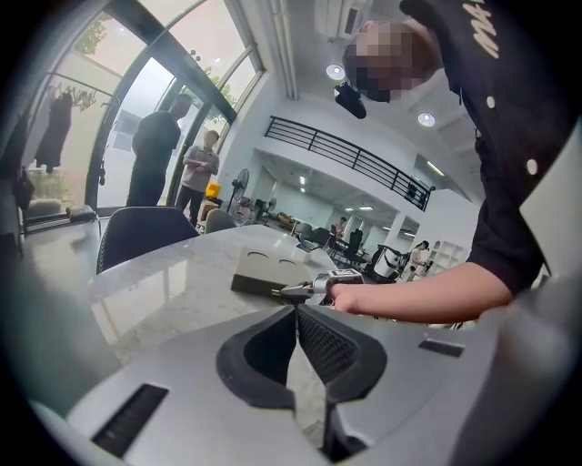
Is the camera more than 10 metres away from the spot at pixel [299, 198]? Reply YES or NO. NO
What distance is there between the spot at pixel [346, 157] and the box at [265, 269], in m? 4.55
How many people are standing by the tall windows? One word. Two
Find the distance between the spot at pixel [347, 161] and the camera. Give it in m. 3.79
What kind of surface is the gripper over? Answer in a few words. A glossy, light marble-look tabletop
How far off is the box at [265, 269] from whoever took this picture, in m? 0.38
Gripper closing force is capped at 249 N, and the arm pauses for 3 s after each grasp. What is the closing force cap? 249 N
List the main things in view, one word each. table, chair, gripper, people, windows, railing, lights
